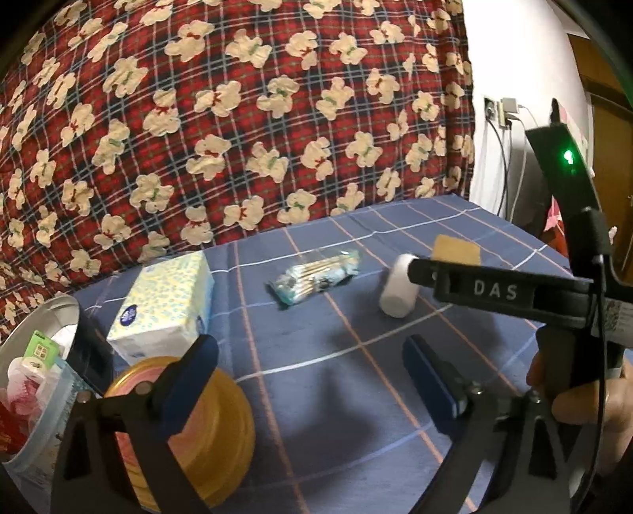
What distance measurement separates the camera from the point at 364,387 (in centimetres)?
16.6

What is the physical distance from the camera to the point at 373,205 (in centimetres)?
48.7

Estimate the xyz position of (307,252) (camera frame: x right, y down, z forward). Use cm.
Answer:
(-0.4, -2.6, 35.1)

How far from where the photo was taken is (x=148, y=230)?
1.120 ft

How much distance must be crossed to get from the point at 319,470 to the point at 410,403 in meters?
0.08

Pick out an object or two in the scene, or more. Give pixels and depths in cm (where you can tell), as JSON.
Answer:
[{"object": "red bear-print blanket", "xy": [237, 118], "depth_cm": 30.8}, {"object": "tissue pack", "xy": [164, 306], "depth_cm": 18.6}, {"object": "metal bin", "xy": [38, 375]}, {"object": "swab pack", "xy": [316, 278], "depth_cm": 24.8}, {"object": "roll", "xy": [397, 292], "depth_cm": 21.2}, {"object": "orange round lidded tub", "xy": [221, 431], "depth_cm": 10.2}]

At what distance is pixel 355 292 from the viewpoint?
263mm

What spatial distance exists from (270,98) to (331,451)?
1.440 ft

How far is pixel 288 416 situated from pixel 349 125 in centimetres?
44.6

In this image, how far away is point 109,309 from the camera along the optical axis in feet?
0.89

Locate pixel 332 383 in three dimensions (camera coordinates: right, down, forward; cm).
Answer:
(1.8, 8.8, 17.3)

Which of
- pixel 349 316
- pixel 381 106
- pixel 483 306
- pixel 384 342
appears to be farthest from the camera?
pixel 381 106

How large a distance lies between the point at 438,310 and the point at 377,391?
11.4 cm

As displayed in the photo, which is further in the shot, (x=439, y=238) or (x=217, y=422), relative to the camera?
(x=439, y=238)

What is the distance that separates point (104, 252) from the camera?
318 mm

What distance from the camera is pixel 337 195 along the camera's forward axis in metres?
0.45

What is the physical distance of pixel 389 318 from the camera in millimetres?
225

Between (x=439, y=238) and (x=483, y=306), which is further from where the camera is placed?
(x=439, y=238)
